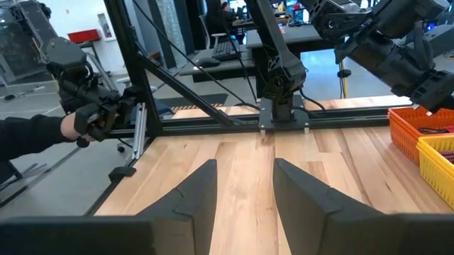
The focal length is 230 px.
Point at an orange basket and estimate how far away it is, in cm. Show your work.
Position in the image: (406, 123)
Endpoints: (391, 135), (444, 135)
Apparent span = 444 - 391 = 53 px
Physical span ≈ 9.9 cm
Distance = focal length × physical span / apparent span = 230 × 9.9 / 53 = 43.0 cm
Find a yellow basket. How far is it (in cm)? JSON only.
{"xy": [435, 166], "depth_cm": 33.6}
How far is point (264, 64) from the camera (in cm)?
100.2
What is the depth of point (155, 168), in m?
0.53
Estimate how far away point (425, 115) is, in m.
0.46
